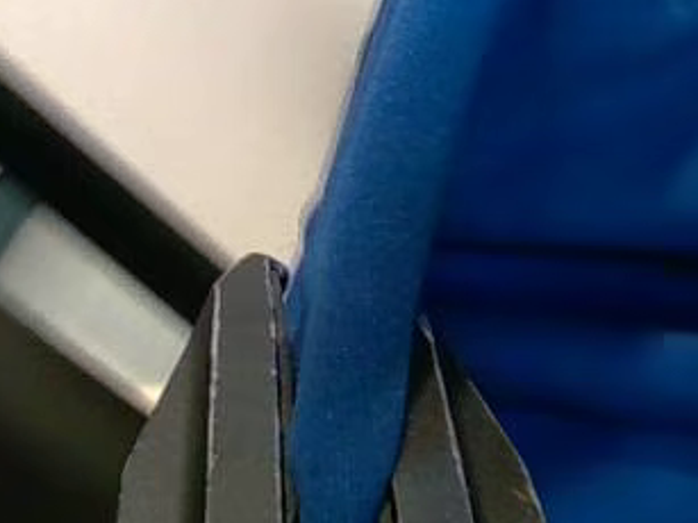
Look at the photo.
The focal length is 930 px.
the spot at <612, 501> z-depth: 10.9 centimetres
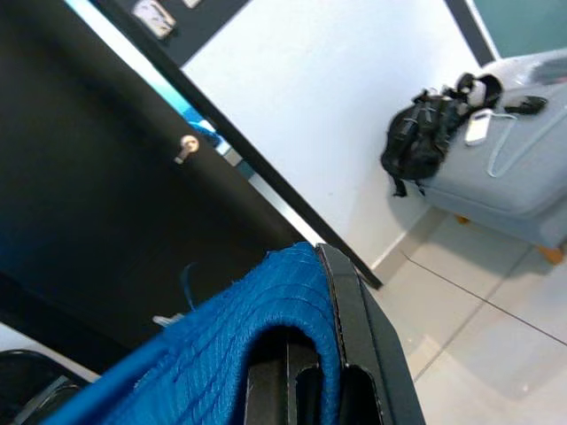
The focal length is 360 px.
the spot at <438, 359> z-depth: 96.7 centimetres
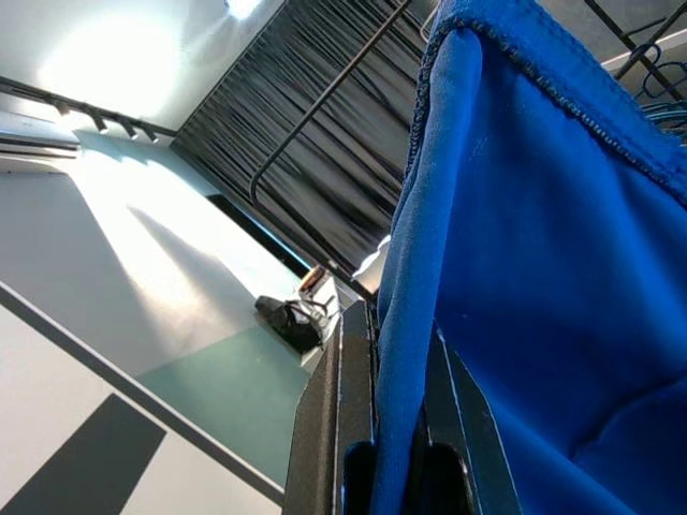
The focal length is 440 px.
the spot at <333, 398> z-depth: 7.0 centimetres
